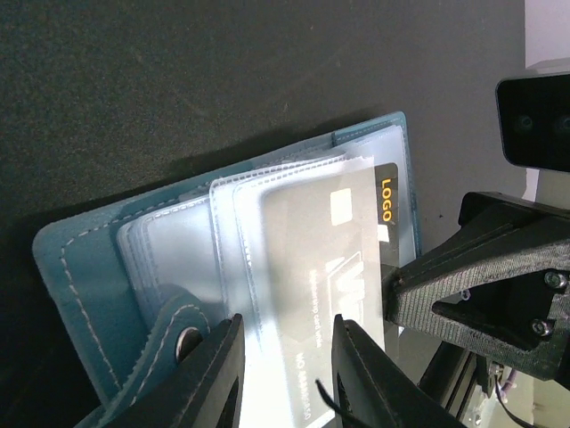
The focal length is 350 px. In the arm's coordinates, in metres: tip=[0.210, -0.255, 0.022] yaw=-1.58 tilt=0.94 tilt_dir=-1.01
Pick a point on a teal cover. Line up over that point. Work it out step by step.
Teal cover: pixel (80, 267)
Where the gripper would land: (266, 331)
Gap right in the picture ≈ -0.048 m
Gap up in the picture ≈ 0.022 m
Picture right, in the arm's axes = (cos(yaw), sin(yaw)) = (cos(-1.58), sin(-1.58)) = (-0.009, -1.000)
Picture up, in the arm's axes = (-sin(yaw), cos(yaw)) = (1.000, -0.009)
Move = gap right · picture right + gap up · picture up = -0.048 · (-0.009, -1.000) + 0.022 · (1.000, -0.009) = (0.022, 0.048) m
Goal = tip + move = (0.210, -0.255) + (0.022, 0.048) = (0.232, -0.207) m
Distance to move = √(0.022² + 0.048²) = 0.053 m
Lined up before moving (within 0.02 m)? 0.053 ≥ 0.02, so no
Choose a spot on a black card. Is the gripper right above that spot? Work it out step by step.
Black card: pixel (344, 259)
Where the gripper would land: (266, 331)
Gap right in the picture ≈ 0.032 m
Gap up in the picture ≈ 0.018 m
Picture right, in the arm's axes = (cos(yaw), sin(yaw)) = (cos(-1.58), sin(-1.58)) = (-0.009, -1.000)
Picture up, in the arm's axes = (-sin(yaw), cos(yaw)) = (1.000, -0.009)
Move = gap right · picture right + gap up · picture up = 0.032 · (-0.009, -1.000) + 0.018 · (1.000, -0.009) = (0.018, -0.032) m
Goal = tip + move = (0.210, -0.255) + (0.018, -0.032) = (0.228, -0.287) m
Distance to move = √(0.018² + (-0.032)²) = 0.037 m
Lined up (within 0.02 m)? 0.037 ≥ 0.02, so no
